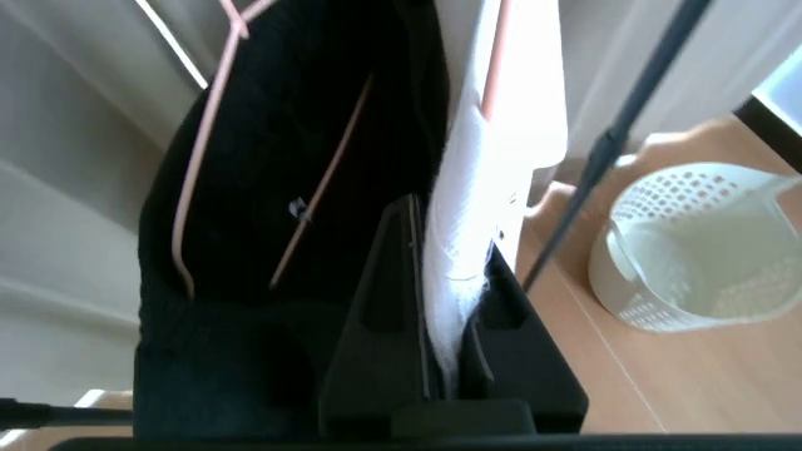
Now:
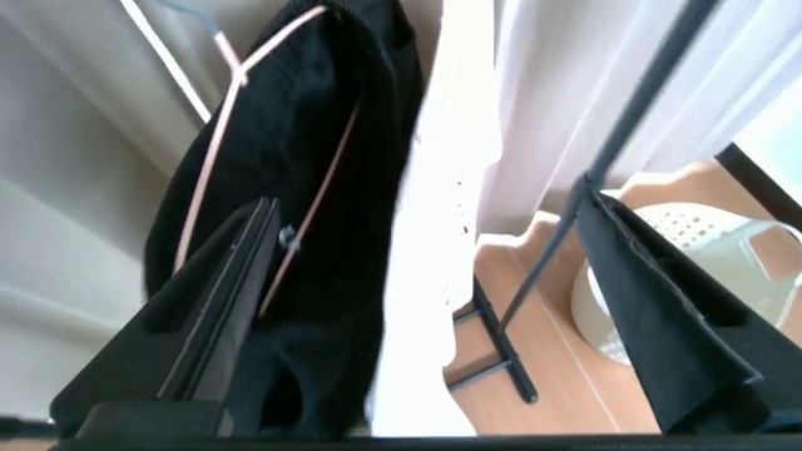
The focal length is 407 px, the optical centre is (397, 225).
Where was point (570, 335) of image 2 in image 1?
[589, 304]
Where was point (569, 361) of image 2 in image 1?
[588, 329]
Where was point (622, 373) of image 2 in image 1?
[645, 341]
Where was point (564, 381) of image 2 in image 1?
[584, 350]
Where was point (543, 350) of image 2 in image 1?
[561, 319]
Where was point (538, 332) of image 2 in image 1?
[555, 302]
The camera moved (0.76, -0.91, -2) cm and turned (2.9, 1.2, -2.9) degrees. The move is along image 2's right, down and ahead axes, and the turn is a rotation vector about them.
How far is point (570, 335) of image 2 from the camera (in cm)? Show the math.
In image 1: (589, 304)
Lens distortion: small
Without the rotation = (589, 304) rotated by (-2.9, -1.2, 2.9) degrees = (576, 334)
Shift in x = 576 − 570 = 6 px, too small to triangulate
Estimated depth ≈ 119.8 cm
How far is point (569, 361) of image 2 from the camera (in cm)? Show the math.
In image 1: (588, 329)
Lens distortion: small
Without the rotation = (588, 329) rotated by (-2.9, -1.2, 2.9) degrees = (574, 360)
Shift in x = 574 − 569 = 5 px, too small to triangulate
Estimated depth ≈ 116.0 cm
